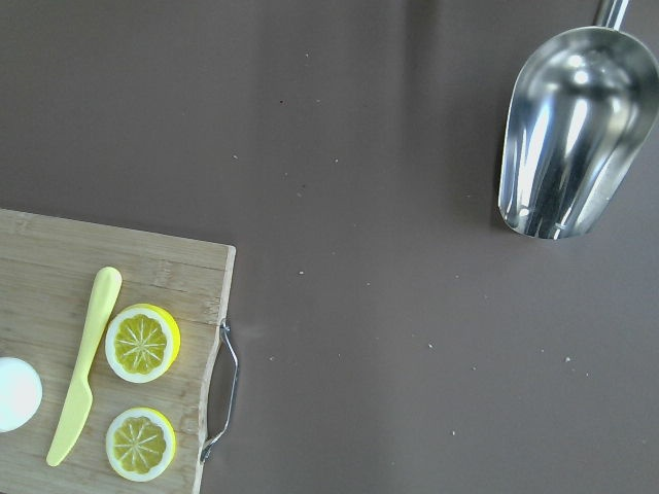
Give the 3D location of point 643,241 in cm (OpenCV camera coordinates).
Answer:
(23.6, -0.3, 35.9)

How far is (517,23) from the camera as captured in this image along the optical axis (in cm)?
37.6

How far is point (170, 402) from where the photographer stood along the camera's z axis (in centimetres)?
38.5

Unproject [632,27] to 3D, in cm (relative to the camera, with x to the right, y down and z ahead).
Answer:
(23.3, -16.8, 36.5)

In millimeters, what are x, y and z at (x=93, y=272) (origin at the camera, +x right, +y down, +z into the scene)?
(-199, 22, 399)

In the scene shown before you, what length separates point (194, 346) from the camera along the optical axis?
0.384 metres

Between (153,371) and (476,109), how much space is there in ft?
1.071

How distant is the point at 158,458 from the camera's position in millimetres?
379

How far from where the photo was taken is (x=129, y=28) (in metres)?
0.418

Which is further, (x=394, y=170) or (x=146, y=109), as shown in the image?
(x=146, y=109)

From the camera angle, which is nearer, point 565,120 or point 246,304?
point 565,120

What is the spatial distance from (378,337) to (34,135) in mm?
352

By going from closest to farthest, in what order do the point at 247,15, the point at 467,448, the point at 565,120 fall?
the point at 565,120 < the point at 467,448 < the point at 247,15

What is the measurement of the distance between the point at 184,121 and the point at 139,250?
4.57 inches

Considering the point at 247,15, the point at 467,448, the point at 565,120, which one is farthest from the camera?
the point at 247,15

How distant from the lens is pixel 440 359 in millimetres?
375

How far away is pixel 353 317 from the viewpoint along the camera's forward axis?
1.261ft

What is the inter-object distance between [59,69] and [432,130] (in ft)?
1.097

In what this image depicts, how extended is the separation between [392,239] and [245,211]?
4.90 inches

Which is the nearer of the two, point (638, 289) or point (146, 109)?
point (638, 289)

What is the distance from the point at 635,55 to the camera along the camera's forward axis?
32.9 cm

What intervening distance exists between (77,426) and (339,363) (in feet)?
0.728

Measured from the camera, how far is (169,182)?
1.340 feet
